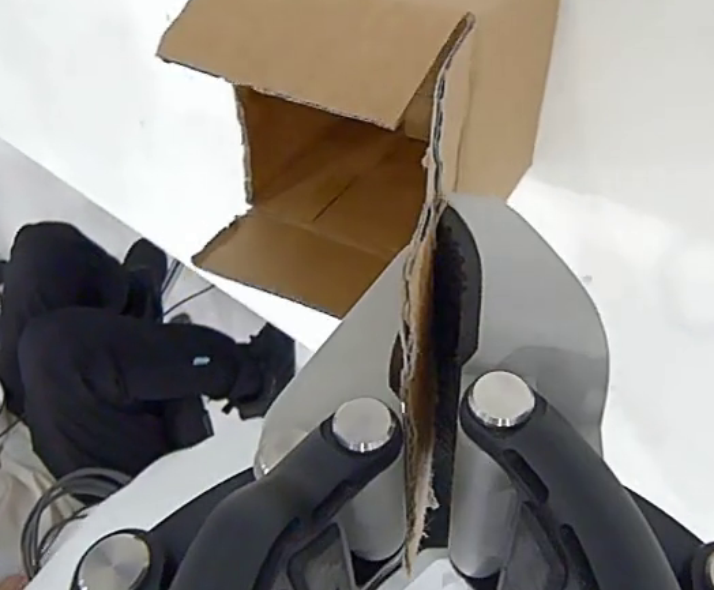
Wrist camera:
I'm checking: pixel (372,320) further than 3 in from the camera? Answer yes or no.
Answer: Yes.
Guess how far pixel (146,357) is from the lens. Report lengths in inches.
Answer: 38.1 in.
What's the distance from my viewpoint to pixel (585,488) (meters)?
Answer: 0.075 m.
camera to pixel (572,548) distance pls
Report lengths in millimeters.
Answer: 70 mm.
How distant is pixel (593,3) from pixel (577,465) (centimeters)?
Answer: 17.8 cm.
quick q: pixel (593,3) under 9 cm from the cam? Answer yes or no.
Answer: No.
